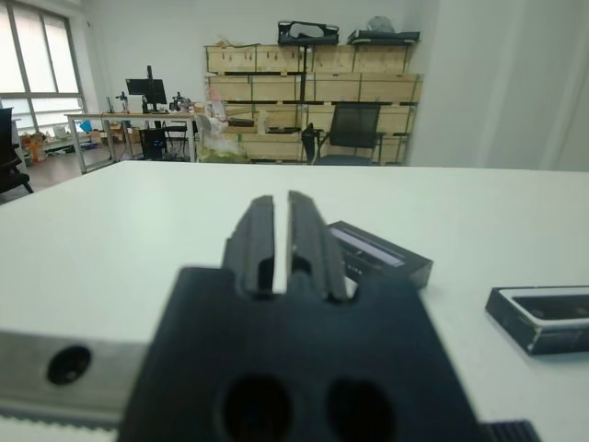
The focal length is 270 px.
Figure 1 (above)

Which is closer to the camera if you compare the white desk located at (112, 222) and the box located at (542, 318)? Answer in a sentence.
The nearer to the camera, of the white desk located at (112, 222) and the box located at (542, 318), is the box.

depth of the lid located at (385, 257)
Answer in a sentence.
Relative to the camera, the lid located at (385, 257) sits at a depth of 0.23 meters.

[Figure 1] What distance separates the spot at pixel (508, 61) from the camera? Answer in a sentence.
The distance between the camera and the spot at pixel (508, 61) comes out to 2.15 meters.

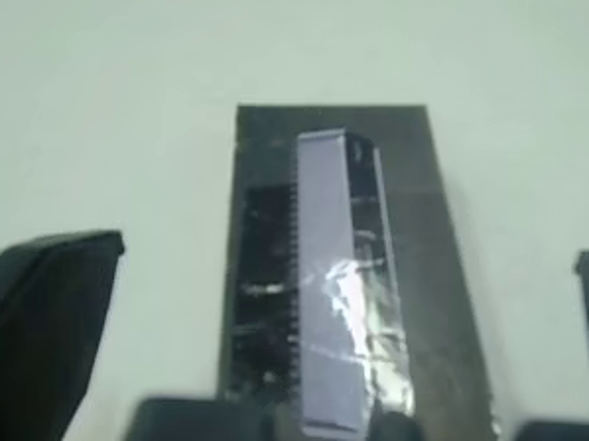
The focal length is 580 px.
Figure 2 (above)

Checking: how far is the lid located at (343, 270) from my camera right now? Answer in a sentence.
From where the picture was taken, the lid located at (343, 270) is about 0.12 meters away.

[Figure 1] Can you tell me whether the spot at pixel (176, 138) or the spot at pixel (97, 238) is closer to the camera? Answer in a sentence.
Looking at the spot at pixel (176, 138) and the spot at pixel (97, 238), what sits nearer the lens is the spot at pixel (97, 238).

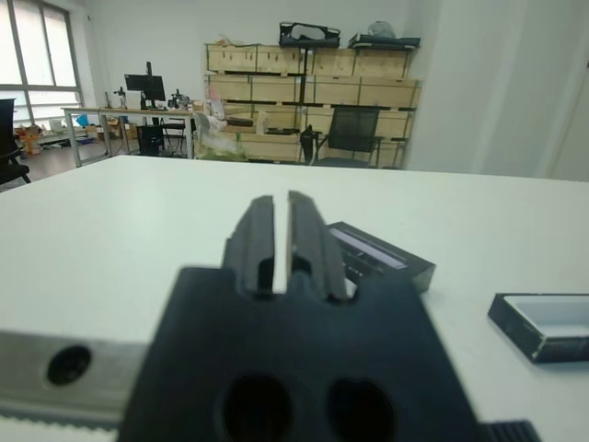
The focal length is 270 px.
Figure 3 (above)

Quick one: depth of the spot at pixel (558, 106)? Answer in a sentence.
From the lens, the spot at pixel (558, 106) is about 2.16 meters away.

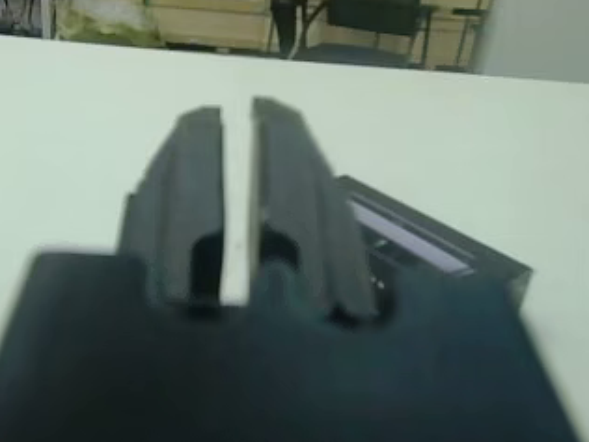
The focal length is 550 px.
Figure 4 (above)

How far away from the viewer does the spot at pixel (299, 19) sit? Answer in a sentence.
The range from the camera to the spot at pixel (299, 19) is 2.44 meters.

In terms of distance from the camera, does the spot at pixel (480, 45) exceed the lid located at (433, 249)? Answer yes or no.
yes

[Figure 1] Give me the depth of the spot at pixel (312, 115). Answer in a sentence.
The spot at pixel (312, 115) is at a depth of 2.70 meters.

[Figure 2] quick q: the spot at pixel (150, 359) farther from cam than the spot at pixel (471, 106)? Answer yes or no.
no

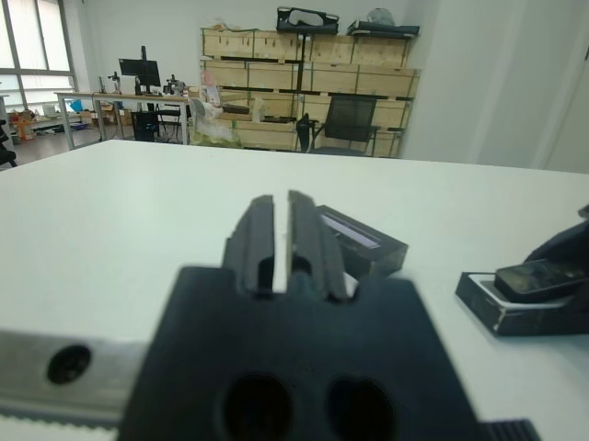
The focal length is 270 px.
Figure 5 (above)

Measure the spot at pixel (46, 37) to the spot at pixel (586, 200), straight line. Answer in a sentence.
As the crow flies, the spot at pixel (46, 37) to the spot at pixel (586, 200) is 5.50 meters.

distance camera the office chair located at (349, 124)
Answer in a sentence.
The z-distance from the camera to the office chair located at (349, 124) is 2.45 meters.

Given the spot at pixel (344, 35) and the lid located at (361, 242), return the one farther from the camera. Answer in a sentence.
Comparing the lid located at (361, 242) and the spot at pixel (344, 35), the more distant object is the spot at pixel (344, 35).

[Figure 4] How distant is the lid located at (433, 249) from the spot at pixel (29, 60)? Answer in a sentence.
The Euclidean distance from the spot at pixel (29, 60) to the lid located at (433, 249) measures 0.51 meters.

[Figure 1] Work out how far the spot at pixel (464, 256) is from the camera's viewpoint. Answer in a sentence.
The z-distance from the camera to the spot at pixel (464, 256) is 0.29 meters.

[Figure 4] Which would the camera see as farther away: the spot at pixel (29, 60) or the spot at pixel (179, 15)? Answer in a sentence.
Of the spot at pixel (29, 60) and the spot at pixel (179, 15), the camera is farther from the spot at pixel (179, 15).

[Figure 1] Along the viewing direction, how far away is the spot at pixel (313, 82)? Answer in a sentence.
The spot at pixel (313, 82) lies at roughly 2.71 meters from the camera.

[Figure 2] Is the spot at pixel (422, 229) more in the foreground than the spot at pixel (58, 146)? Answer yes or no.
yes

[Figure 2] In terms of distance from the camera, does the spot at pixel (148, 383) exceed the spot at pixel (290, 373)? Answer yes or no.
yes

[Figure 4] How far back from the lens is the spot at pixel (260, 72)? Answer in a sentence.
The distance between the camera and the spot at pixel (260, 72) comes out to 0.62 meters.

